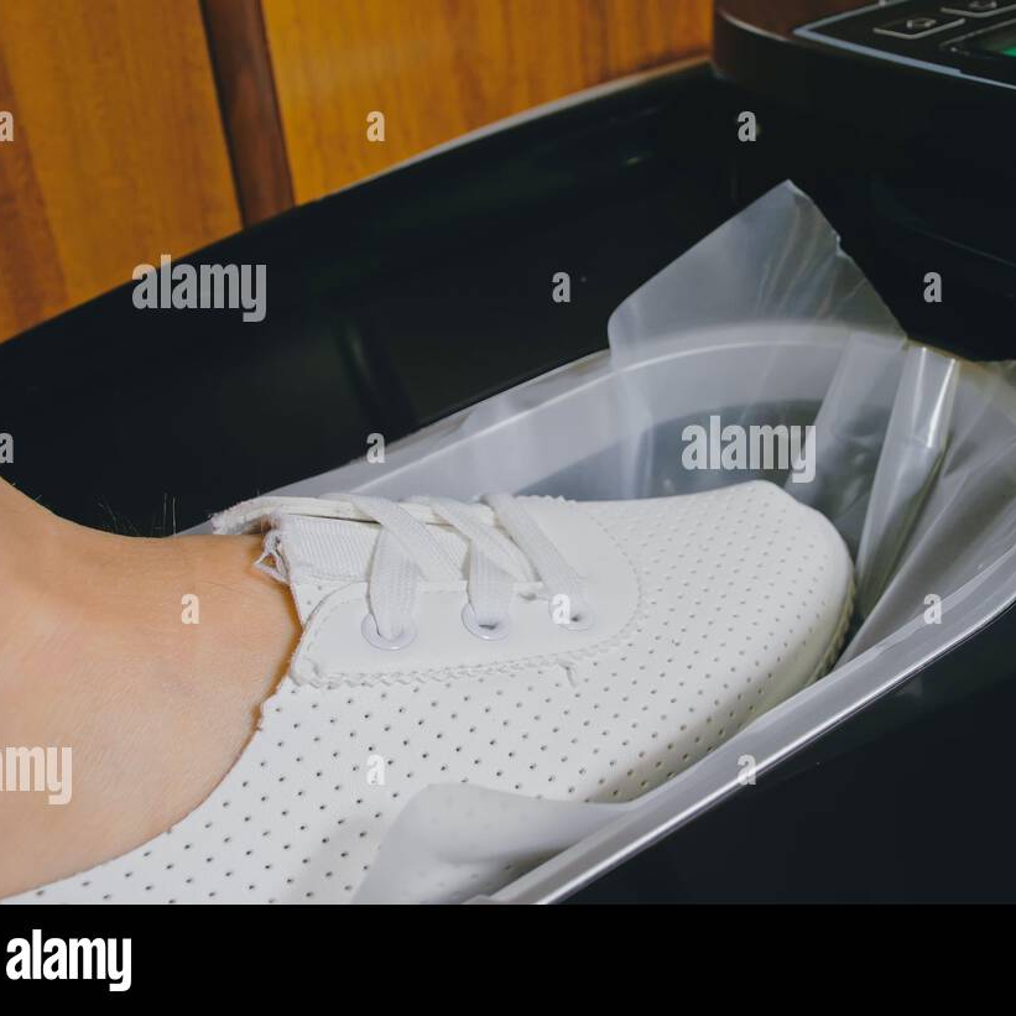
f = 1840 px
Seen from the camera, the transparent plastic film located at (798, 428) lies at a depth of 54.6 centimeters.
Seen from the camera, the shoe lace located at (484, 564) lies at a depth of 44.4 centimeters.
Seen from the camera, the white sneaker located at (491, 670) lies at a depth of 42.7 centimeters.
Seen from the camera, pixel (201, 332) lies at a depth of 49.1 centimeters.
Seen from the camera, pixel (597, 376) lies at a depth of 53.6 centimeters.
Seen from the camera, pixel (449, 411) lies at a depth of 52.7 centimeters.
